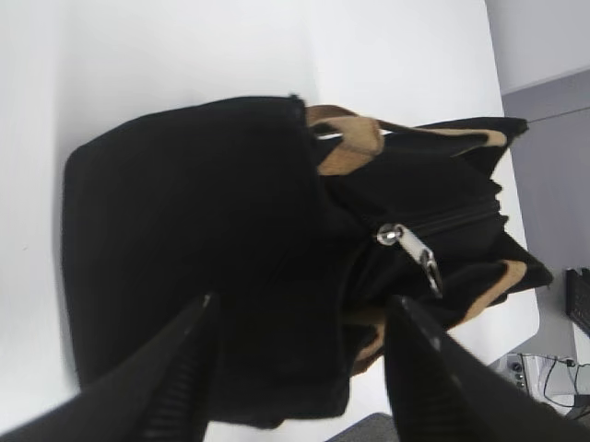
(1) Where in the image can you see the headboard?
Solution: can't see any headboard
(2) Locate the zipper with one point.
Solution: [451, 221]
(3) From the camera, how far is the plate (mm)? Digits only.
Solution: plate not found
